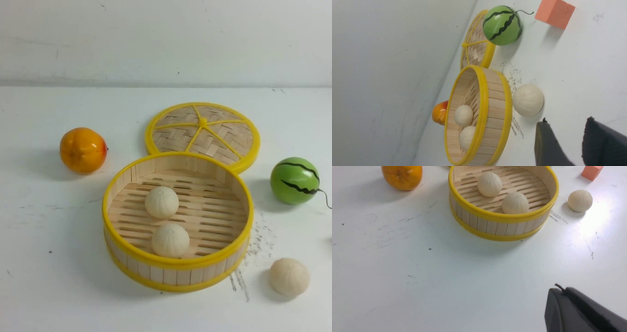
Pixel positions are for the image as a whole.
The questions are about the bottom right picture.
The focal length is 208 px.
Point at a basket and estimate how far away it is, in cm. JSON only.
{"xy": [503, 218], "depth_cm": 36.0}
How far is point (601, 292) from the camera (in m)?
0.364
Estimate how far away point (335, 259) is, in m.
0.360
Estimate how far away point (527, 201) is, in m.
0.393
